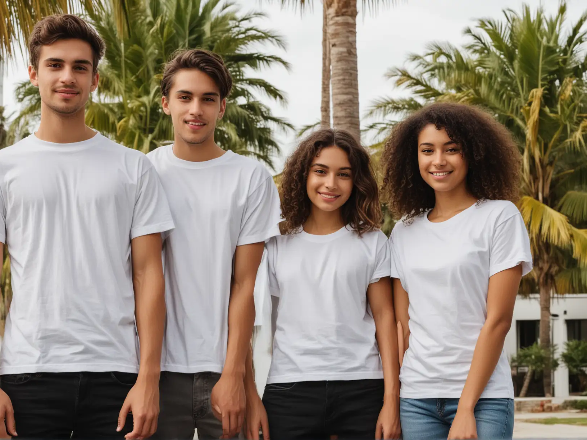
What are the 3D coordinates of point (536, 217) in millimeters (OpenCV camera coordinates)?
(5367, -52, 16746)

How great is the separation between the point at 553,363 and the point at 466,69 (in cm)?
1308

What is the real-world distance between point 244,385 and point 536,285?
72.9 ft

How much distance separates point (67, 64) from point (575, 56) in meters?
19.9

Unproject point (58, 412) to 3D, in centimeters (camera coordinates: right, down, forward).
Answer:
(-82, 67, 260)

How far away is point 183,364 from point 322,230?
0.87 m

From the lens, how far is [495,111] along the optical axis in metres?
20.4

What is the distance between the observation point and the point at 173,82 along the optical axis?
3.16 metres

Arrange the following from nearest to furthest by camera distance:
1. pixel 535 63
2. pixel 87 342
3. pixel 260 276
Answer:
pixel 87 342 → pixel 260 276 → pixel 535 63

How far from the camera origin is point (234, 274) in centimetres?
309

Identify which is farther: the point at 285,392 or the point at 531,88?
the point at 531,88

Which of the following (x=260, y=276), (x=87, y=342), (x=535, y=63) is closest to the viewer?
(x=87, y=342)

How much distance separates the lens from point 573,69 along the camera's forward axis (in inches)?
802

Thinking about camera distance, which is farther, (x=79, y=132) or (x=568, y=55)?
(x=568, y=55)

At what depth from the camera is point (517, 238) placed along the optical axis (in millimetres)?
2942

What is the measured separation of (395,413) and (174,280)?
104 cm

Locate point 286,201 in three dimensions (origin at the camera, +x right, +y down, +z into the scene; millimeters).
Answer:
(-34, -86, 3422)

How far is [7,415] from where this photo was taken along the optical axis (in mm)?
2537

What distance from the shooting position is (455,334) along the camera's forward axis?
2.96m

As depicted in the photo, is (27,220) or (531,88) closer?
(27,220)

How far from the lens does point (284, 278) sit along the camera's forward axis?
322cm

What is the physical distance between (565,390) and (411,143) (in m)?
32.4

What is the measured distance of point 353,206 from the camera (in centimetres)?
339
